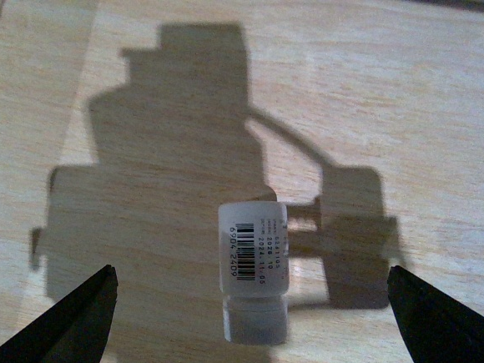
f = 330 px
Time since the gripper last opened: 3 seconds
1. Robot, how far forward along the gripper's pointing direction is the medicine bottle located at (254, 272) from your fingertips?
2.3 cm.
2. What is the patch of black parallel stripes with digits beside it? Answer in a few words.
A printed barcode
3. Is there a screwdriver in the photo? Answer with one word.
No
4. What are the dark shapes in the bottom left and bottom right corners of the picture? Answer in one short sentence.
They are the fingers of the gripper.
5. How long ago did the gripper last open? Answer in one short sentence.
The gripper last opened 3 seconds ago.
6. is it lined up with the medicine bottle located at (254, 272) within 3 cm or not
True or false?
True.
